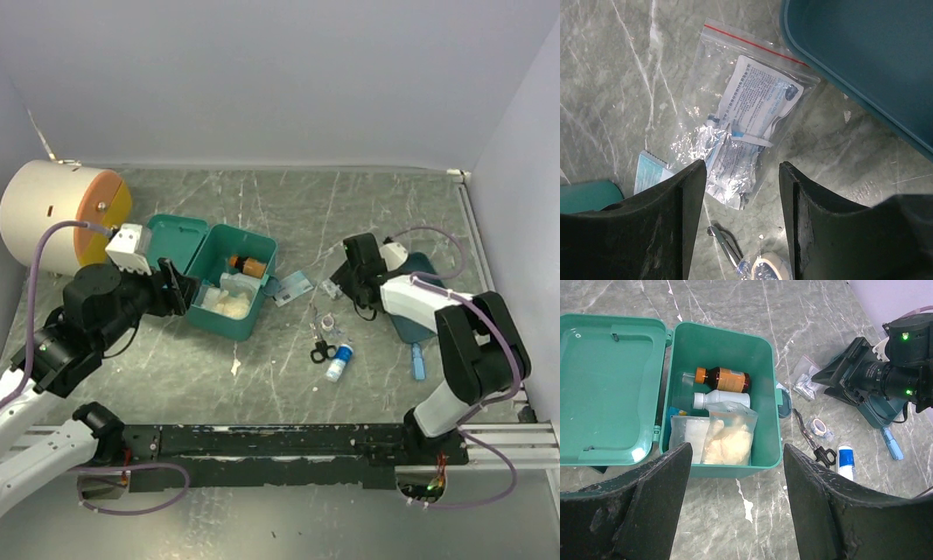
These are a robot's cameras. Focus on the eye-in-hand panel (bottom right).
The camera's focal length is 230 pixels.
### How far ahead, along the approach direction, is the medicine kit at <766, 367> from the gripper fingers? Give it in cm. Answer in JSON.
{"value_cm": 23.4}

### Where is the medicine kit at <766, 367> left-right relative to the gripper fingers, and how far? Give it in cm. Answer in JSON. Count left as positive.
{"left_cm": -3.0}

